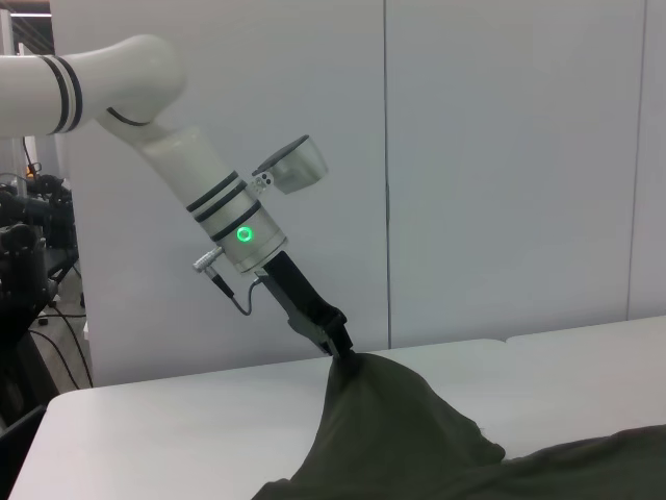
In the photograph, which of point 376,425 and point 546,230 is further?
point 546,230

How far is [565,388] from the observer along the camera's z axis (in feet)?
2.39

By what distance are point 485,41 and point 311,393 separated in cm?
51.3

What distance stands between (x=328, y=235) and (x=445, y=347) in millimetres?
225

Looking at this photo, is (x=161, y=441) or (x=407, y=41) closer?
(x=161, y=441)

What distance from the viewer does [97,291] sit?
80.9cm

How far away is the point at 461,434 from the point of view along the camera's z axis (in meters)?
0.62

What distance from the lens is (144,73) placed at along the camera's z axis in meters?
0.51

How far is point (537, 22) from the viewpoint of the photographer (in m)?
0.86

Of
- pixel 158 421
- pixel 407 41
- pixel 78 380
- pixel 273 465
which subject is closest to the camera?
pixel 273 465

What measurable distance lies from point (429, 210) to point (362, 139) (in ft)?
0.46

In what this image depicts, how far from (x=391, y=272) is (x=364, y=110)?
0.22 m

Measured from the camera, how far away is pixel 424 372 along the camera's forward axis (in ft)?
2.57

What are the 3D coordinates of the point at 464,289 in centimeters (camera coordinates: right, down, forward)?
(18.2, 5.2, 91.5)

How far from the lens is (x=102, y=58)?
1.606 feet

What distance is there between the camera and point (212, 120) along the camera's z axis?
0.78 metres

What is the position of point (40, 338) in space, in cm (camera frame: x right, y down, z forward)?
(-106.8, 30.4, 227.5)

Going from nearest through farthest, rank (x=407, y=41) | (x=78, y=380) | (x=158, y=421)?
(x=158, y=421) < (x=407, y=41) < (x=78, y=380)

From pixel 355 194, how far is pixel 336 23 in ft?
0.71

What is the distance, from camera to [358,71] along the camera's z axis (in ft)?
2.66

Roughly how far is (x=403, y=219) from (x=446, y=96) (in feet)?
0.57

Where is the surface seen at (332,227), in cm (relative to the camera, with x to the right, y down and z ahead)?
(-0.9, -3.4, 84.6)

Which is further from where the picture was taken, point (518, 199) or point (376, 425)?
point (518, 199)
